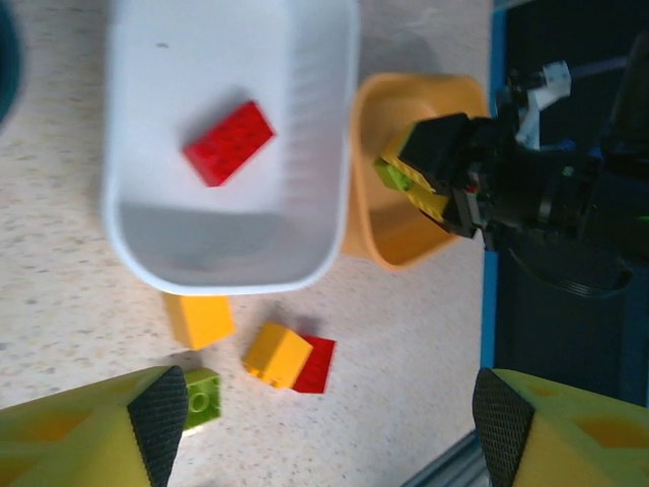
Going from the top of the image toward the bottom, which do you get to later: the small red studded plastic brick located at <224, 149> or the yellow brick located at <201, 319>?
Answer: the yellow brick
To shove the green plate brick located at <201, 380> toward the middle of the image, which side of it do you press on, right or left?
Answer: left
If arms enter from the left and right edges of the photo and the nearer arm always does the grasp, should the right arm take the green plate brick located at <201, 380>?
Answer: no
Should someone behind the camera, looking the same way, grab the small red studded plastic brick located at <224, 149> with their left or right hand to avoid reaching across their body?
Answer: left
